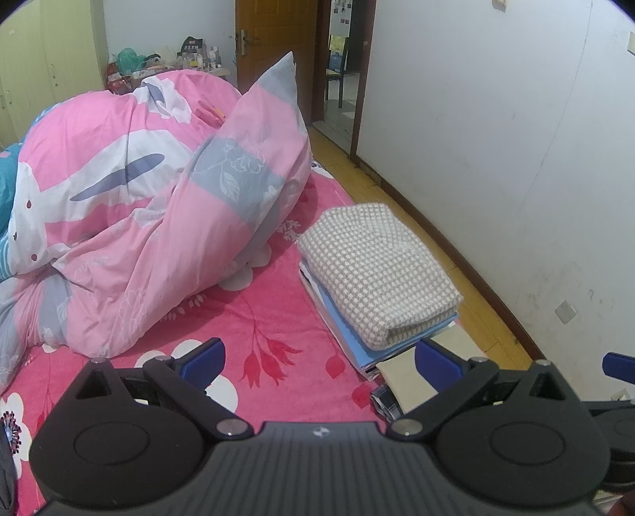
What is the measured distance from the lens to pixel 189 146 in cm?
59.4

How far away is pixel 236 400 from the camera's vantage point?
0.542 metres

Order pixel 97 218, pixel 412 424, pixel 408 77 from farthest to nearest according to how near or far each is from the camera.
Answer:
pixel 408 77 → pixel 97 218 → pixel 412 424

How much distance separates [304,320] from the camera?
2.207 feet

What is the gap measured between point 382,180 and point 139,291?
1768 mm

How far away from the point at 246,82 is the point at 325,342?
212.6cm

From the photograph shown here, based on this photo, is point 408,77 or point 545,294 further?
point 408,77

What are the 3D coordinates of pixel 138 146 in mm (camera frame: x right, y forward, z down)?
(-413, 537, -285)

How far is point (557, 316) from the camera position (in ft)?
3.161

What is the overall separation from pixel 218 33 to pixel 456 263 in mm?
2431

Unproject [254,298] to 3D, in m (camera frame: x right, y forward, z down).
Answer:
(-0.156, 0.699, 0.064)

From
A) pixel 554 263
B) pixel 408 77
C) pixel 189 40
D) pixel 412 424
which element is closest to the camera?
pixel 412 424

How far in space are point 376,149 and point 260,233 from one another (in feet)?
4.968

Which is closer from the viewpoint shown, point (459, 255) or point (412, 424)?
point (412, 424)

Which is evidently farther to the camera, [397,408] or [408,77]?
[408,77]

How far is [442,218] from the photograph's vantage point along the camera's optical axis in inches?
60.43

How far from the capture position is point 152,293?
526 mm

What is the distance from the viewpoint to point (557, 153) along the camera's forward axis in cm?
76.2

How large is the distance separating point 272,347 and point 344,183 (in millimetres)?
1647

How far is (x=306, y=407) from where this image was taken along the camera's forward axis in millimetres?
541

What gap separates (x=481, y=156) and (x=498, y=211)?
26.3cm

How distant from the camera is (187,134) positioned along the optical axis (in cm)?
59.4

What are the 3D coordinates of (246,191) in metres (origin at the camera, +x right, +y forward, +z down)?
(-0.150, 0.580, -0.164)
